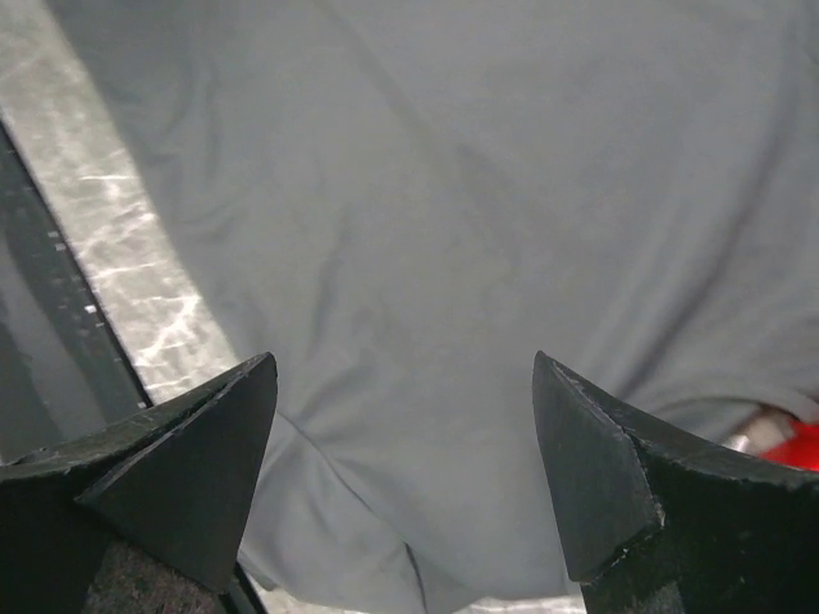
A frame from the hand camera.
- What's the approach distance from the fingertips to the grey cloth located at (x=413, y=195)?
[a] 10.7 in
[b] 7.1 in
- [b] 7.1 in
